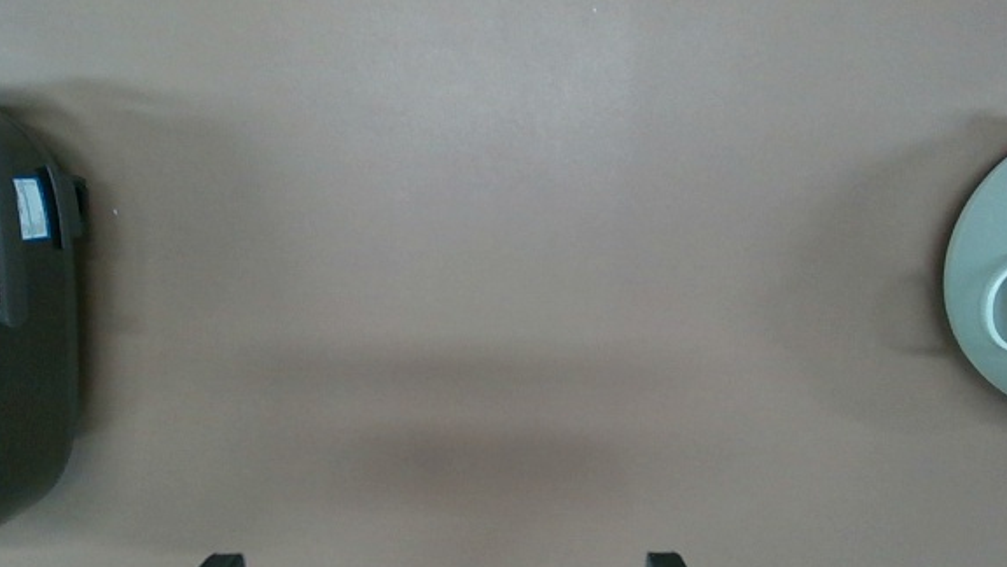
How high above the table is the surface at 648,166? 0 mm.
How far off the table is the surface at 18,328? 117 mm.
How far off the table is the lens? 578 mm.
